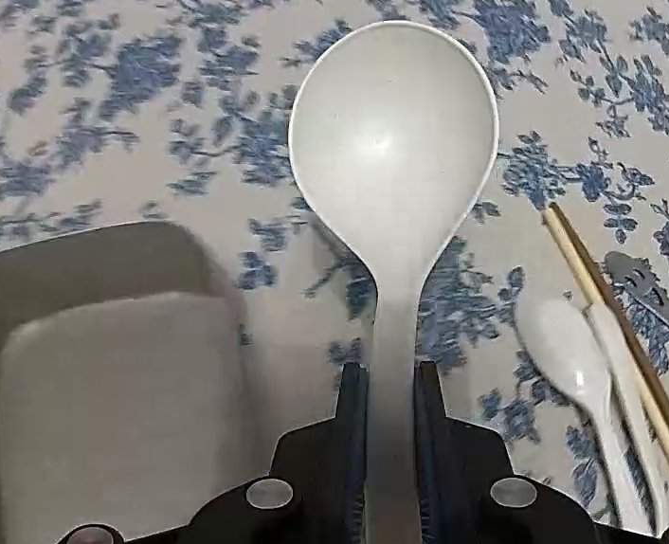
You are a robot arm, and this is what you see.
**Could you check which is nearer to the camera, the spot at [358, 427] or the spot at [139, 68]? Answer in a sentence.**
The spot at [358, 427] is closer to the camera.

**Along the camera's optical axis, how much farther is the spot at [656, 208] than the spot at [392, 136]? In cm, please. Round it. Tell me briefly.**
Around 12 cm deeper.

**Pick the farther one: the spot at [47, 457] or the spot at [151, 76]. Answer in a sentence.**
The farther one is the spot at [151, 76].

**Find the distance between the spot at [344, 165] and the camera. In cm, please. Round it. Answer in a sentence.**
I'd estimate 15 cm.

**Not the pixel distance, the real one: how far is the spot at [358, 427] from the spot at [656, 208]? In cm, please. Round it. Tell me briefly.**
About 24 cm, straight-line.

